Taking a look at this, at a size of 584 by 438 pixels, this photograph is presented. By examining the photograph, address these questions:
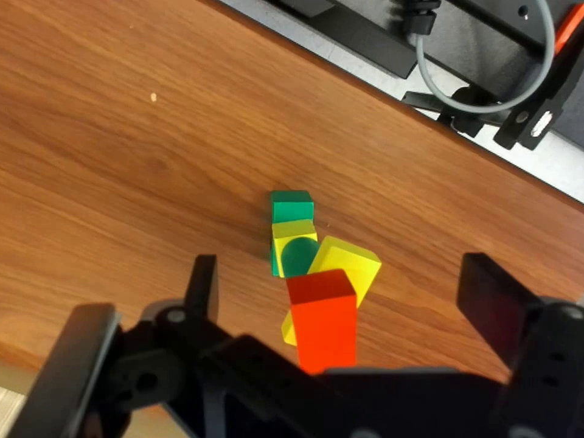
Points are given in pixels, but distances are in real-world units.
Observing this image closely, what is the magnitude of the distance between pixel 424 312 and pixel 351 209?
0.391 ft

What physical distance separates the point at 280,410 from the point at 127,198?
298mm

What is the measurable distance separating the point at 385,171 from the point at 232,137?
0.121m

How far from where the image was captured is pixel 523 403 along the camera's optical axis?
7.8 cm

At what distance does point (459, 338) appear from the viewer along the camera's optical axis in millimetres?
410

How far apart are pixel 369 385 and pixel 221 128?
0.875 ft

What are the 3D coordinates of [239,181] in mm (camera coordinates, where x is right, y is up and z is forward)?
(-41, 29, 345)

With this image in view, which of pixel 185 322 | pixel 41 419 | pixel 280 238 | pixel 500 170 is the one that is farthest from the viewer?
pixel 500 170

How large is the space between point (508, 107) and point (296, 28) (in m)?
0.160

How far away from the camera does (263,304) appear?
0.383 metres

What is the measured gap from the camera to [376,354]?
1.338ft

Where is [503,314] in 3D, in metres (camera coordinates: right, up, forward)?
(0.063, -0.029, 0.137)

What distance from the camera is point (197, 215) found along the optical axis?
13.83 inches

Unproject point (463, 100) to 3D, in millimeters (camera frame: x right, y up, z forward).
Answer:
(136, 94, 364)

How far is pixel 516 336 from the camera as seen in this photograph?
0.132 meters

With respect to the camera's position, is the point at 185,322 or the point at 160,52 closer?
the point at 185,322

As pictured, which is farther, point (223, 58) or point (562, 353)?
point (223, 58)

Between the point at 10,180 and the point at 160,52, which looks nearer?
the point at 160,52

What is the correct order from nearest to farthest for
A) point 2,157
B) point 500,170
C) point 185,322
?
point 185,322
point 2,157
point 500,170

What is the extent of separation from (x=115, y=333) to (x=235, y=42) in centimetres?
25.5

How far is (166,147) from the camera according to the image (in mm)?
331

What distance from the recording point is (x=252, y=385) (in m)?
0.082

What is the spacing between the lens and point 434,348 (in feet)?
1.349
